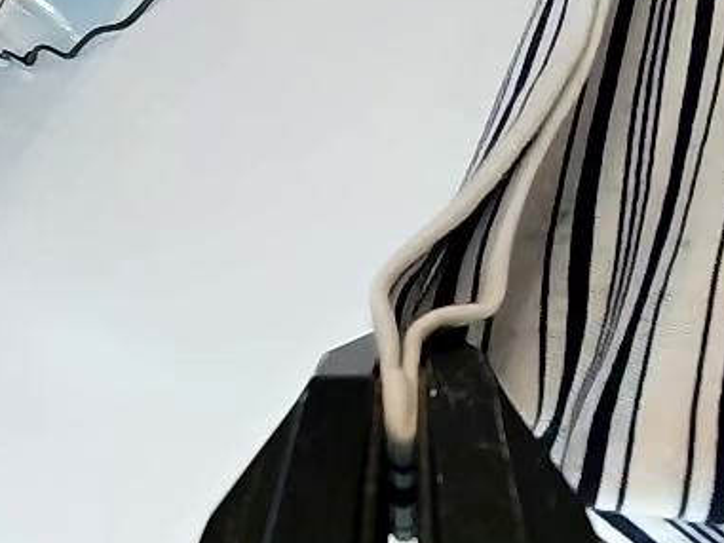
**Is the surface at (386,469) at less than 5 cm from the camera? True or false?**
False

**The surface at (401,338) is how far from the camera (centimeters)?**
Roughly 8.3 cm.

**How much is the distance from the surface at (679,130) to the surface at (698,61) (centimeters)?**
Somewhere around 2.1 cm.

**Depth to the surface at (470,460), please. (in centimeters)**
Depth: 6.1 cm.

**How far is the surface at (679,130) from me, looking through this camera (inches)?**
I'd say 5.2 in.

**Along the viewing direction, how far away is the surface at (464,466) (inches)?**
Roughly 2.4 in from the viewpoint.

